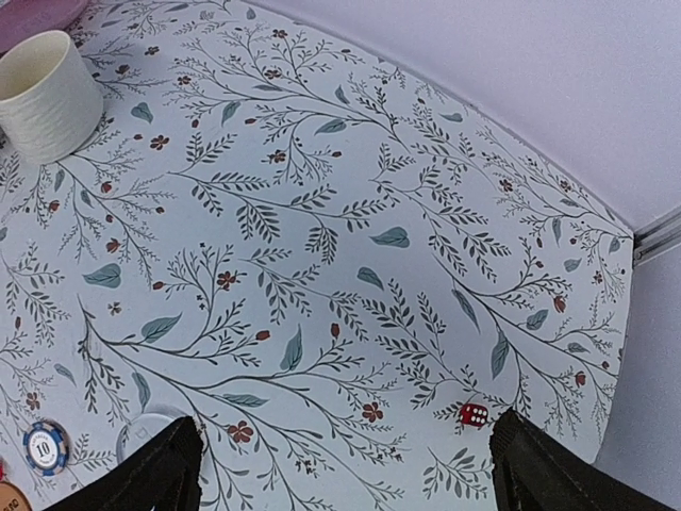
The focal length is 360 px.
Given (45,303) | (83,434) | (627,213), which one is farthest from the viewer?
(627,213)

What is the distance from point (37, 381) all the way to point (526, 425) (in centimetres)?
29.8

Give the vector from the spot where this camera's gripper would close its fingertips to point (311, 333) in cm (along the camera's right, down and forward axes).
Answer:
(-2.2, 0.4, 15.3)

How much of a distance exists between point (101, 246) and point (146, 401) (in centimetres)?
12.2

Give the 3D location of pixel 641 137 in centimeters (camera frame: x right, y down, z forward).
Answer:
(32.8, -12.6, 28.9)

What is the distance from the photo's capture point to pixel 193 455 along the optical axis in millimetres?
87

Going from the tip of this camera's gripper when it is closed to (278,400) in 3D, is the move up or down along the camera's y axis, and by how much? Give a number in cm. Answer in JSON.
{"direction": "down", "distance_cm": 4.6}

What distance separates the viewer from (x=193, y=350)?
227 millimetres

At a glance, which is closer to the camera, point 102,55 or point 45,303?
point 45,303

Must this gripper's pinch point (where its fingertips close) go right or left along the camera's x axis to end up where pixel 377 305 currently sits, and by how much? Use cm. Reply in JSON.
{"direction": "right", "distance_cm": 2.5}

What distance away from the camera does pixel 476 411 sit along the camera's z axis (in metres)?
0.23

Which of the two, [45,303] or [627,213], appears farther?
[627,213]

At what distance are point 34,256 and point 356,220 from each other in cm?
27.1

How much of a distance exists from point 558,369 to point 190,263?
0.32m

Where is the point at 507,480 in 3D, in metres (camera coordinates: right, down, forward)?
(0.046, 0.063, 0.080)

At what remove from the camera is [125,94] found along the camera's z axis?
0.29 m

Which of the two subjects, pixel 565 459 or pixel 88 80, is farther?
pixel 88 80

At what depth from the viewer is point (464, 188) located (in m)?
0.32

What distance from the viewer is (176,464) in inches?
2.99

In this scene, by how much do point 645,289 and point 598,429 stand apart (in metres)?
0.21

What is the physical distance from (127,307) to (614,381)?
1.436ft

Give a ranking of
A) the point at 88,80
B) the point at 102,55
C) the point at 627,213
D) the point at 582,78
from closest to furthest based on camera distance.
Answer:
1. the point at 88,80
2. the point at 582,78
3. the point at 102,55
4. the point at 627,213

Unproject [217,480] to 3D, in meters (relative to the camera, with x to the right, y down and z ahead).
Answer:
(-0.081, 0.149, 0.197)

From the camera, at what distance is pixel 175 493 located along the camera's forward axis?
2.99 inches

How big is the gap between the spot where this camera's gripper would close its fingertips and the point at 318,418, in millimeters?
146

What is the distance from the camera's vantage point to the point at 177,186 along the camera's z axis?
0.27 metres

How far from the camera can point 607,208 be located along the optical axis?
1.229 ft
